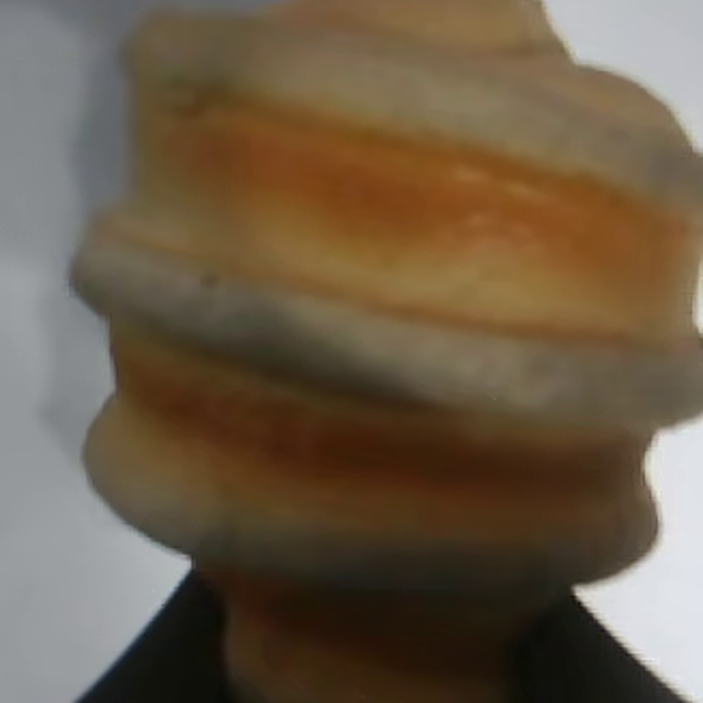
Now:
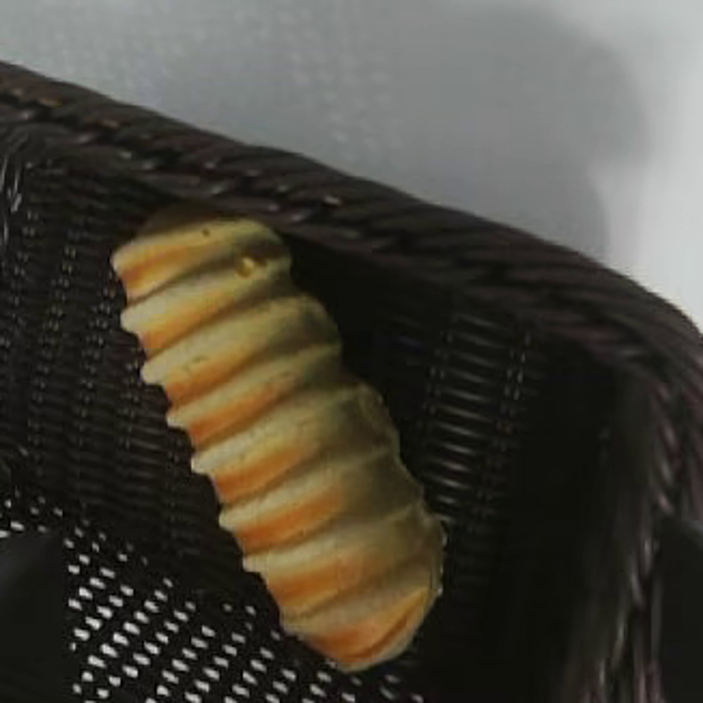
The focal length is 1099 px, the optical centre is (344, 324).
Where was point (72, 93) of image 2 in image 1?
out of view
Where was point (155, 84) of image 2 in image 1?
out of view
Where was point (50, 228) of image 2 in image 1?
out of view
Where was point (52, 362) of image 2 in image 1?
out of view
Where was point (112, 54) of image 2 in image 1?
out of view
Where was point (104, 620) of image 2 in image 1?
out of view
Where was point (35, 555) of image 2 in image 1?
on the gripper
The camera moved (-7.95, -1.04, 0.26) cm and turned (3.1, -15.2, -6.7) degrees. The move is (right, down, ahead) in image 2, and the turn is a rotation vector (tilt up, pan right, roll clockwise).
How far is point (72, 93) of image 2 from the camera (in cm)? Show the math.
Same point in image 1: out of view, so can't triangulate
Depth ≈ 30.1 cm
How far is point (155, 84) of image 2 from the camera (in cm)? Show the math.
Same point in image 1: out of view, so can't triangulate
Depth ≈ 39.1 cm
